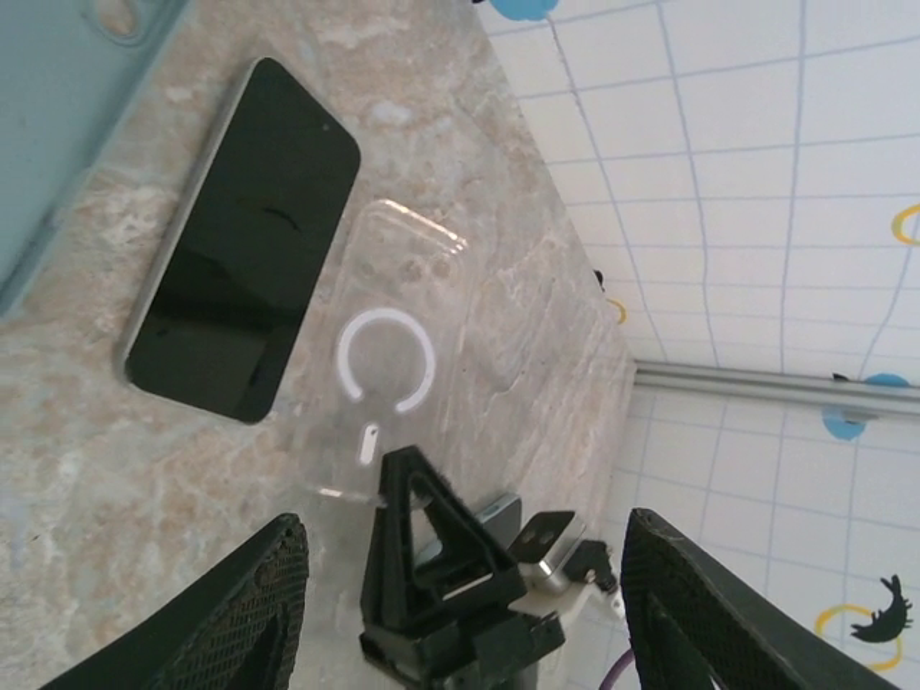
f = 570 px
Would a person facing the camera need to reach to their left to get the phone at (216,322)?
no
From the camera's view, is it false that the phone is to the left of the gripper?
no
